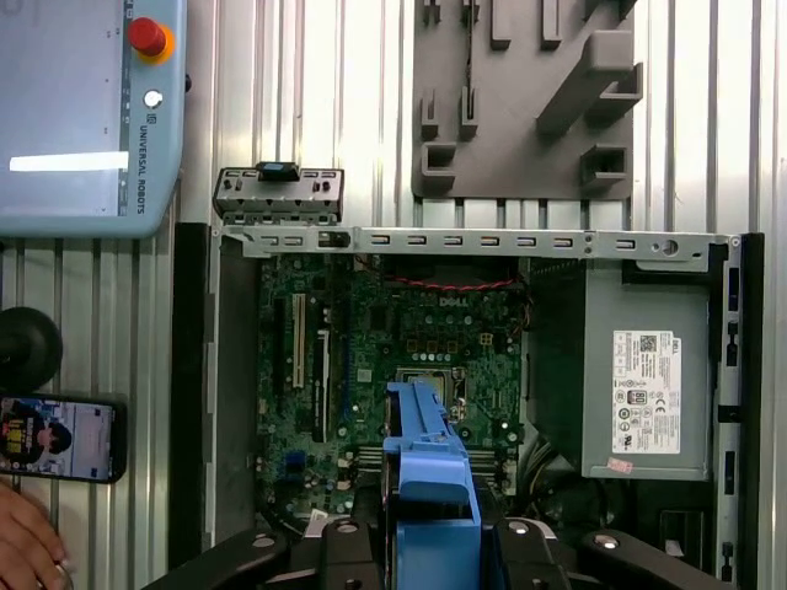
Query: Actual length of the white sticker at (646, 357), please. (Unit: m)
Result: 0.08 m
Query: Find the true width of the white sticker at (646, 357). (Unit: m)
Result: 0.04 m
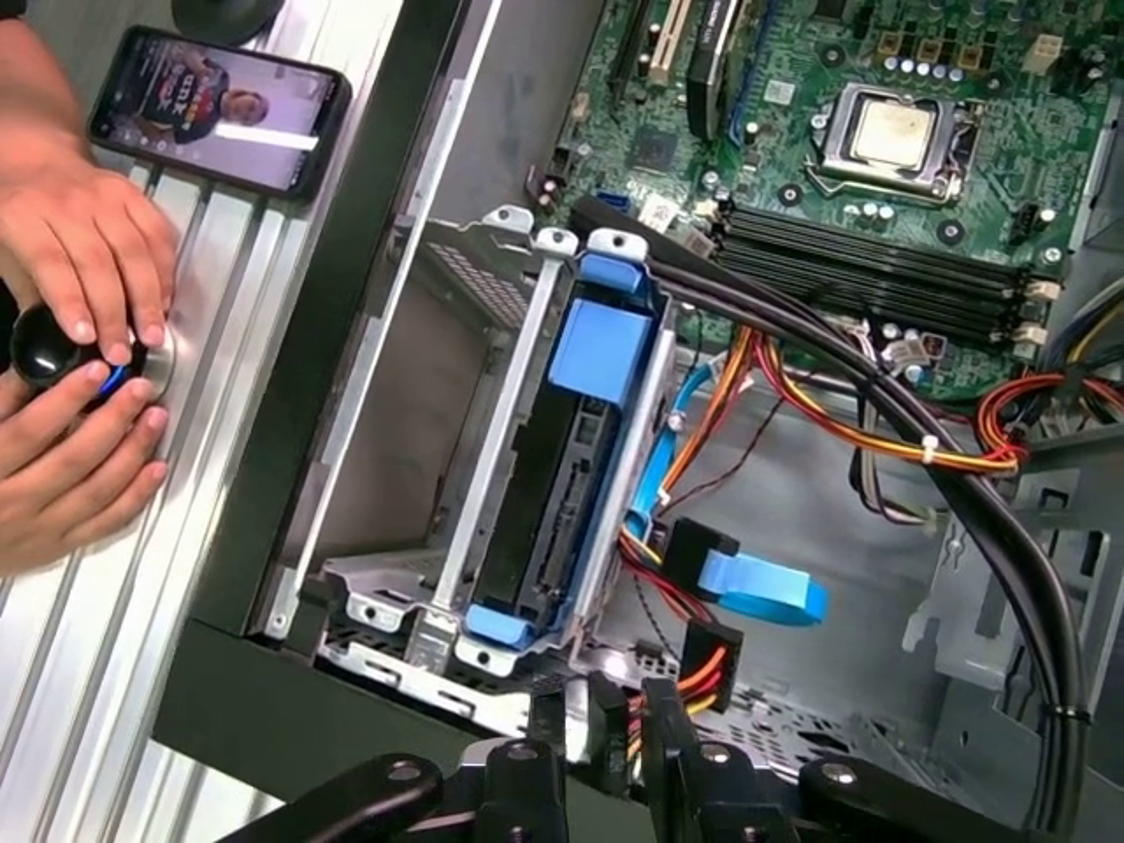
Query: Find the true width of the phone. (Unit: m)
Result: 0.08 m
